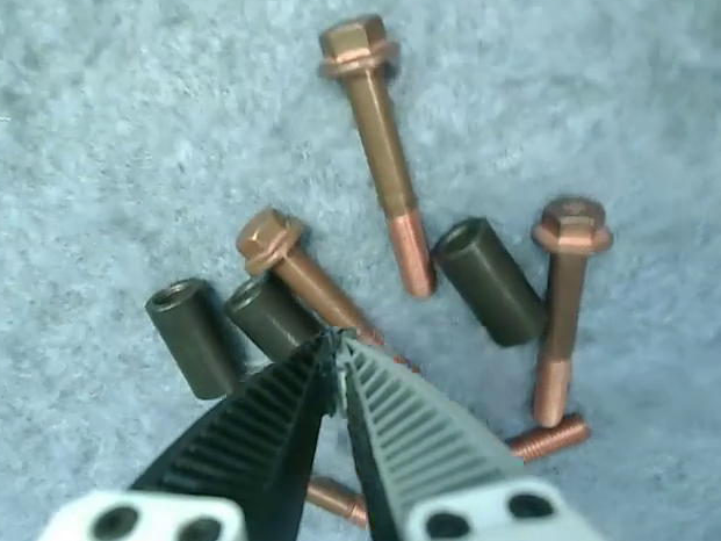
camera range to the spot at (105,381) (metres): 0.18
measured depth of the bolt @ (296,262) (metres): 0.15
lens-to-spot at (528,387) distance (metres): 0.17
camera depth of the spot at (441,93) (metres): 0.14
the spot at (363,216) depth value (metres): 0.15
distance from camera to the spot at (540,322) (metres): 0.15
